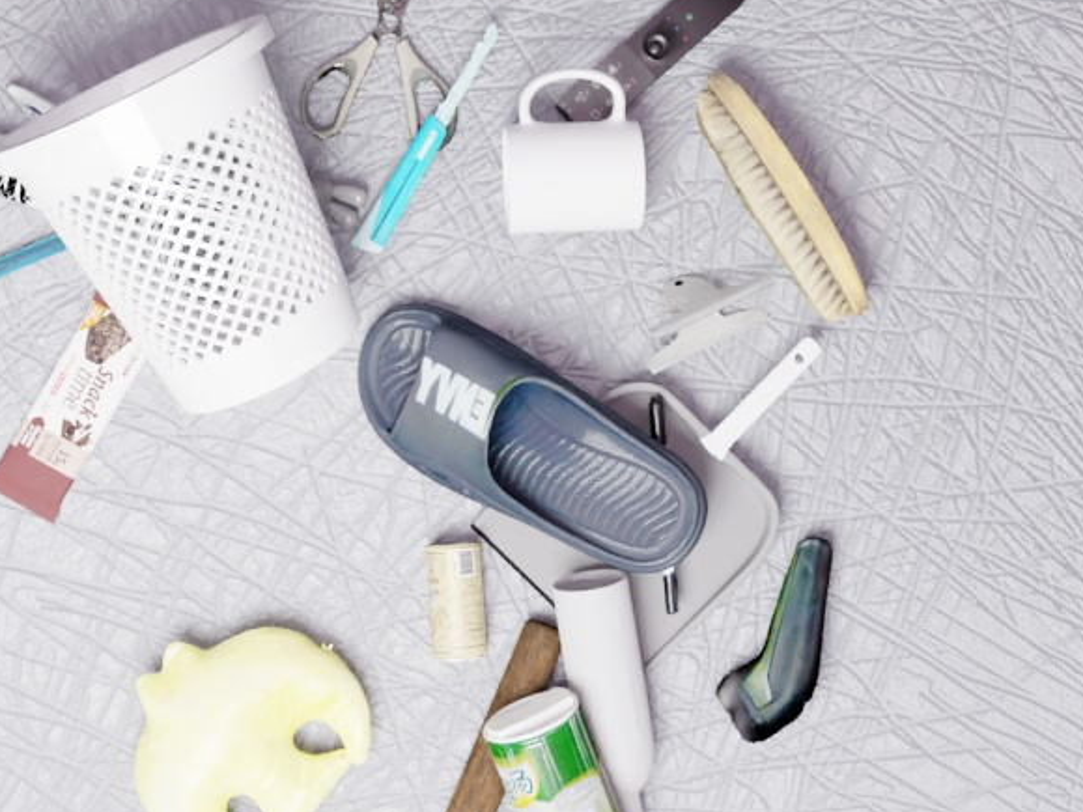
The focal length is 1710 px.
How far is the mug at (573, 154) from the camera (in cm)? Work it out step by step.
Opposite edges: (573, 68), (573, 233)
Physical size parallel to the image plane ≈ 11.2 cm
Size in pixels = 233 - 68 = 165 px
Distance = focal length * physical size / size in pixels = 1710 * 11.2 / 165 = 116.1 cm
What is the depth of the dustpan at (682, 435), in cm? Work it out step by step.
Opposite edges: (549, 602), (818, 344)
Physical size parallel to the image plane ≈ 26.0 cm
Size in pixels = sqrt((818 - 549)^2 + (602 - 344)^2) = 373 px
Distance = focal length * physical size / size in pixels = 1710 * 26.0 / 373 = 119.2 cm
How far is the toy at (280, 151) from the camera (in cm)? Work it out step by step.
Opposite edges: (233, 124), (364, 220)
Physical size parallel to the image plane ≈ 11.2 cm
Size in pixels = sqrt((364 - 233)^2 + (220 - 124)^2) = 162 px
Distance = focal length * physical size / size in pixels = 1710 * 11.2 / 162 = 118.2 cm
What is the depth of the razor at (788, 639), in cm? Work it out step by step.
Opposite edges: (833, 546), (732, 724)
Physical size parallel to the image plane ≈ 14.3 cm
Size in pixels = sqrt((833 - 732)^2 + (724 - 546)^2) = 205 px
Distance = focal length * physical size / size in pixels = 1710 * 14.3 / 205 = 119.3 cm
